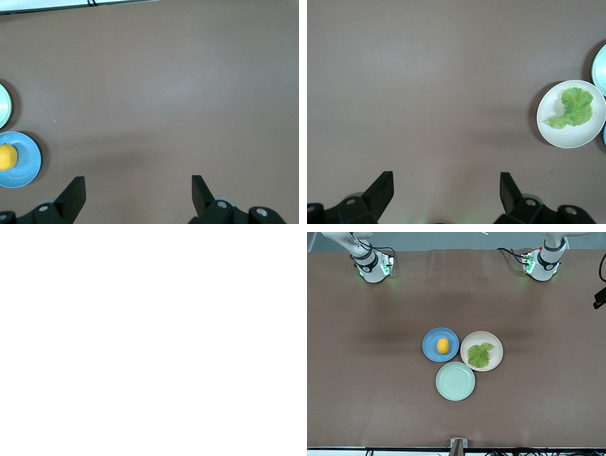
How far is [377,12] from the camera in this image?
1.835ft

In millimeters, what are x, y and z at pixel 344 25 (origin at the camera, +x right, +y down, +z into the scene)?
(-358, -279, 567)

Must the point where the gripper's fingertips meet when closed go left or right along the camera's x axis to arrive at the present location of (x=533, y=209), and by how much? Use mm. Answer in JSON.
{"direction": "right", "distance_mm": 52}

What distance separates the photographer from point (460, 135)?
62.6 cm

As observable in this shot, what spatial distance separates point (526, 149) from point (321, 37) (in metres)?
0.775

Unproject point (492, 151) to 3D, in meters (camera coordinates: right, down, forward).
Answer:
(0.122, 0.130, 0.635)

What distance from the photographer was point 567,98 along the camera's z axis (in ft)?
1.929

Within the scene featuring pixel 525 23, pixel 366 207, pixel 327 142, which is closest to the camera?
pixel 366 207

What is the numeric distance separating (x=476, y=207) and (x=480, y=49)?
0.562 m

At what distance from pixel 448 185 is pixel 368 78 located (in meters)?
0.465

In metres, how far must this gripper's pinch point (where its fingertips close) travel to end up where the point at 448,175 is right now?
0.515

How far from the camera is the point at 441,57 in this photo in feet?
1.905

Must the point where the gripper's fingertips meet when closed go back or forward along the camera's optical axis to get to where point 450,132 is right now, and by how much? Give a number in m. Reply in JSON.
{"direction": "forward", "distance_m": 0.460}

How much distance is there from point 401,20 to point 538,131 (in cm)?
57.8

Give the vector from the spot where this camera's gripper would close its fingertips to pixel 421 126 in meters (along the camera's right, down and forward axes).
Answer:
(-0.114, -0.019, 0.458)

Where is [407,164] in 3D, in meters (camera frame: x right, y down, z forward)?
(-0.182, 0.183, 0.648)

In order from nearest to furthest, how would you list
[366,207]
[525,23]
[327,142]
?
[366,207] < [525,23] < [327,142]

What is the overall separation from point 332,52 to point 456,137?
493 millimetres

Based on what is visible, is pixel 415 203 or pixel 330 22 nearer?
pixel 330 22

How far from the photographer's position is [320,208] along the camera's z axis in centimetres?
9.8

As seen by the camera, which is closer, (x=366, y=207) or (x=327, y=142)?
(x=366, y=207)

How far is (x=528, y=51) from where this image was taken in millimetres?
575

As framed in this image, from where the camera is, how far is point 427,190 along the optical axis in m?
0.664

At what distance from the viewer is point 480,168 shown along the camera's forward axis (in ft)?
2.123

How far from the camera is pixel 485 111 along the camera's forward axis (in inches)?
24.03

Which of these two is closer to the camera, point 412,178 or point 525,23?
point 525,23

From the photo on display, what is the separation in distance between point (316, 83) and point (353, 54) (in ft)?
0.538
